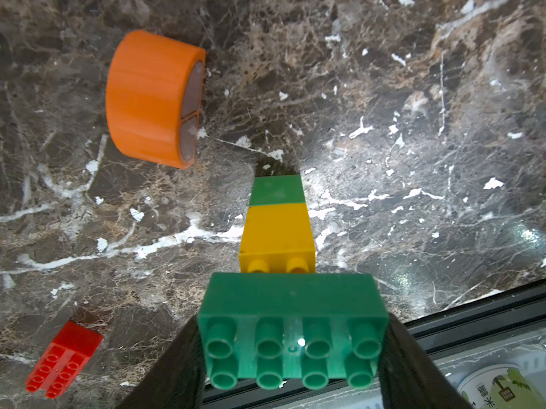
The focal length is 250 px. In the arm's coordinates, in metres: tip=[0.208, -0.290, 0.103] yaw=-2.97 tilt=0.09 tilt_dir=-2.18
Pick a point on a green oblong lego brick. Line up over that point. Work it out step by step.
Green oblong lego brick: at (293, 329)
Going straight down, the gripper lands at: (290, 328)
Gap right in the image ≈ 0.001 m
Gap up in the image ≈ 0.012 m
Image right, in the arm's axes = (cos(yaw), sin(yaw)) = (cos(-2.97), sin(-2.97)) = (-0.985, -0.171)
Image up, in the arm's axes = (-sin(yaw), cos(yaw)) = (0.171, -0.985)
Move = gap right * image right + gap up * image up = 0.001 * (-0.985, -0.171) + 0.012 * (0.171, -0.985) = (0.001, -0.012) m
Target = tip + move = (0.208, -0.290) + (0.001, -0.012) = (0.209, -0.302) m
Length of the move = sqrt(0.001^2 + (-0.012)^2) = 0.012 m
Already lined up (within 0.02 m)? 0.012 < 0.02, so yes
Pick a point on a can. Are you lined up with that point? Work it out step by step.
Can: at (502, 392)
Going straight down, the gripper lands at: (290, 328)
Gap right in the image ≈ 0.217 m
Gap up in the image ≈ -0.192 m
Image right, in the arm's axes = (cos(yaw), sin(yaw)) = (cos(-2.97), sin(-2.97)) = (-0.985, -0.171)
Image up, in the arm's axes = (-sin(yaw), cos(yaw)) = (0.171, -0.985)
Move = gap right * image right + gap up * image up = 0.217 * (-0.985, -0.171) + (-0.192) * (0.171, -0.985) = (-0.247, 0.152) m
Target = tip + move = (0.208, -0.290) + (-0.247, 0.152) = (-0.039, -0.138) m
Length of the move = sqrt((-0.247)^2 + 0.152^2) = 0.290 m
Lined up (within 0.02 m)? 0.290 >= 0.02, so no
